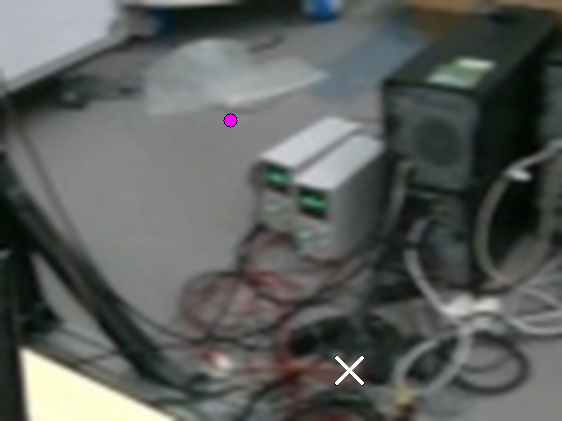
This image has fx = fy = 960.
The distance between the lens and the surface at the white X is 1.44m.
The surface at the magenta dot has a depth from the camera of 2.34m.
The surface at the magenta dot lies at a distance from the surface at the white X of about 1.04m.
